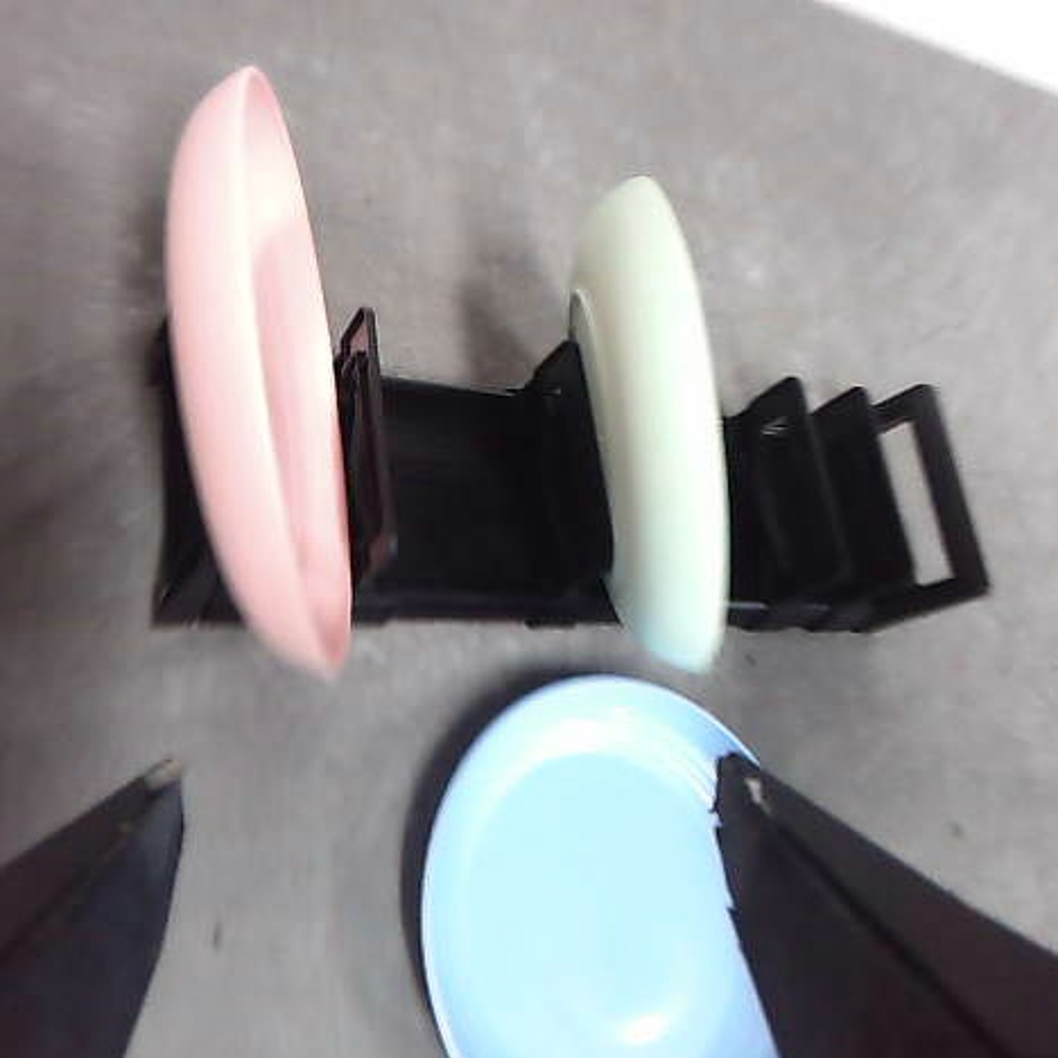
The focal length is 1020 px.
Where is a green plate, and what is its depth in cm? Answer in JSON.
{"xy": [661, 417], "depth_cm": 33.2}
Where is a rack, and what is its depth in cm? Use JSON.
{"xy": [842, 500], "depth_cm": 54.1}
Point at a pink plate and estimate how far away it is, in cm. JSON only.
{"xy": [265, 484], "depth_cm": 26.9}
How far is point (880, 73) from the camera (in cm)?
79.7
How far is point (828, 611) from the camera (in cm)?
54.1
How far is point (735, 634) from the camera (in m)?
0.540
